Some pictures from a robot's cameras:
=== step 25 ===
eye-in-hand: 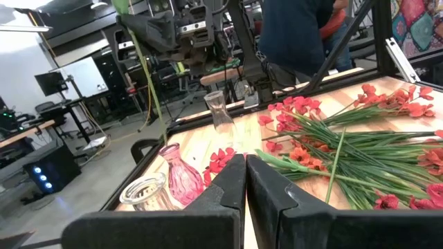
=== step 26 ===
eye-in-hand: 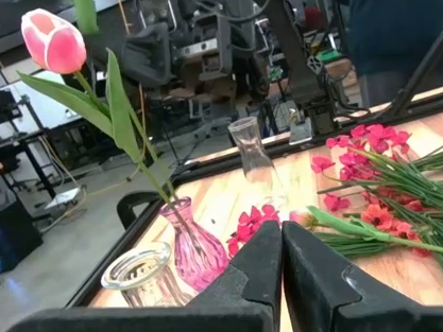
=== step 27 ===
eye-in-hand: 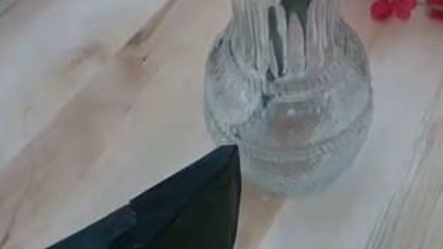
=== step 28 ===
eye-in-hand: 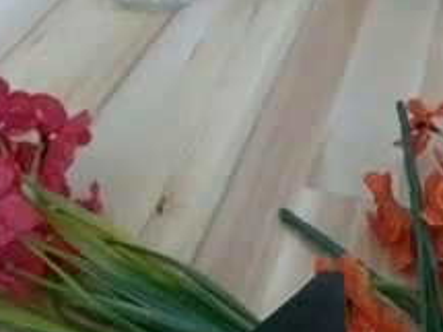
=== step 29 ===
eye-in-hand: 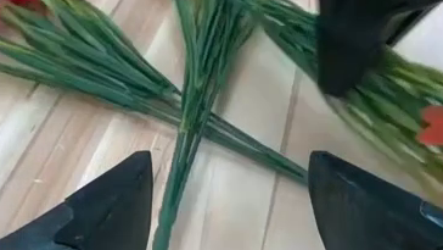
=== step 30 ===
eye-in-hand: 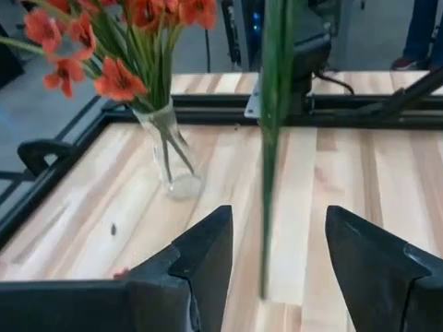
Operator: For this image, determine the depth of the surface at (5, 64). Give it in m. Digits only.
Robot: 3.30
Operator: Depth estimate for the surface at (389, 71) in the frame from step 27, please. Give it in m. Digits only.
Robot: 0.26
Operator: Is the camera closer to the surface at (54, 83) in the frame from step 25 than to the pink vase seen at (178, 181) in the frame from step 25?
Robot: no
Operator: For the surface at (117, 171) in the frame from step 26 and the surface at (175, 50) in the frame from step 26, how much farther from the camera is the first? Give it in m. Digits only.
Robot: 4.93
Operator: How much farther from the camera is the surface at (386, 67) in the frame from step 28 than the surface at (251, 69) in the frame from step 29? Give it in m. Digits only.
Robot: 0.15
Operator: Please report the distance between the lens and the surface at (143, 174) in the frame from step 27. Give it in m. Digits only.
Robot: 0.25
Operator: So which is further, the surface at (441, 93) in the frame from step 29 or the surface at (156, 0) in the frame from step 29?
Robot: surface at (156, 0) in the frame from step 29
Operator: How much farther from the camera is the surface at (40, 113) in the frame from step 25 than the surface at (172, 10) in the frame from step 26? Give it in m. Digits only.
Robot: 3.41
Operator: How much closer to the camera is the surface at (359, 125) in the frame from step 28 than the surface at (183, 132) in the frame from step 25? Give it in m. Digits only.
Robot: 0.47
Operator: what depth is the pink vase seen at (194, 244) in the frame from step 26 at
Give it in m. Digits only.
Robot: 0.39
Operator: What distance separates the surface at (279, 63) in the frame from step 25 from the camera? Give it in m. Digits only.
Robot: 0.89
